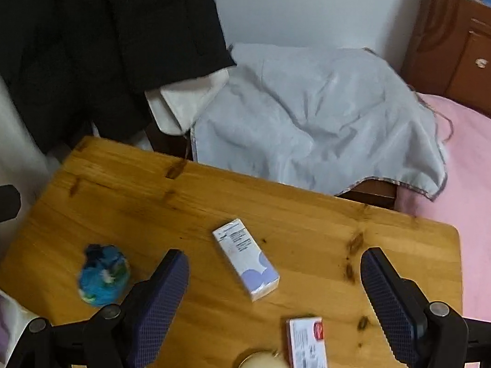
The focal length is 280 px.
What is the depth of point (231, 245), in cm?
29.6
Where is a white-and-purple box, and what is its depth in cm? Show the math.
Pixel: (246, 259)
Opposite edges: (232, 267), (260, 249)
Span in pixels = sqrt((260 - 232)**2 + (267 - 249)**2) = 33 px
Physical span ~ 3.6 cm
Distance = focal length * physical span / span in pixels = 280 * 3.6 / 33 = 30.5 cm
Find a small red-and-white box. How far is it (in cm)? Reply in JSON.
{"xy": [307, 349], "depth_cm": 24.8}
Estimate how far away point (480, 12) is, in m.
0.513
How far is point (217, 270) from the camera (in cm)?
31.2
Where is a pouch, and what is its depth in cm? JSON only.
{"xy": [103, 275], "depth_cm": 25.8}
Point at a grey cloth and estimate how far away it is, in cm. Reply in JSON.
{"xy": [317, 114], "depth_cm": 58.9}
